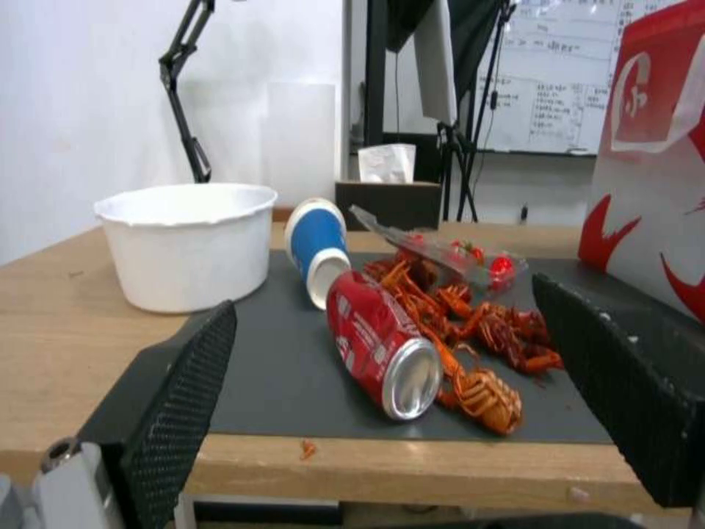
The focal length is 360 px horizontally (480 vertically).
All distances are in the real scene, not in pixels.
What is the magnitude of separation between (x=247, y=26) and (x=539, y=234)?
74.5 cm

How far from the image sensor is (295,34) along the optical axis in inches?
31.26

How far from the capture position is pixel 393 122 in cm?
266.6

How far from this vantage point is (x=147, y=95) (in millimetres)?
823

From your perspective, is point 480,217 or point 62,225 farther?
point 480,217

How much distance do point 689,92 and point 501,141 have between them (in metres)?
2.41

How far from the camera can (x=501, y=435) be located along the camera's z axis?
0.28m

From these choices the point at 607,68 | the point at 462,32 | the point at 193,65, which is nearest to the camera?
the point at 193,65

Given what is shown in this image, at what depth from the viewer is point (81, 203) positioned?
88.1 cm

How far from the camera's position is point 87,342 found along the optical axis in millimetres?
380

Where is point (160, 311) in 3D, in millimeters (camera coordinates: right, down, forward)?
(-230, 39, 429)

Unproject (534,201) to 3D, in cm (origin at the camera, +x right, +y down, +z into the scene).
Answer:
(152.5, -41.3, 293.0)

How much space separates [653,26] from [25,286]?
2.947 ft

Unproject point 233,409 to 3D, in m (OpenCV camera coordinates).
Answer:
(-0.098, 0.089, 0.297)

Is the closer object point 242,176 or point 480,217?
point 242,176

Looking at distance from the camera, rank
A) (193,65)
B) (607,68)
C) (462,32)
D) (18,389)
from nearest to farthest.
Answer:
1. (18,389)
2. (193,65)
3. (462,32)
4. (607,68)

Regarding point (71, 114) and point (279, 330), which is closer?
point (279, 330)

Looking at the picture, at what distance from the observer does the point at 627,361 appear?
7.9 centimetres

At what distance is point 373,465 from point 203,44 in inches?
32.25

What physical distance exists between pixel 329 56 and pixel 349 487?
2.393 ft

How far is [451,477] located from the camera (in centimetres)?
24.7

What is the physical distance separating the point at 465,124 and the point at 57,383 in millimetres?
2412

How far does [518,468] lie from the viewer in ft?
0.82
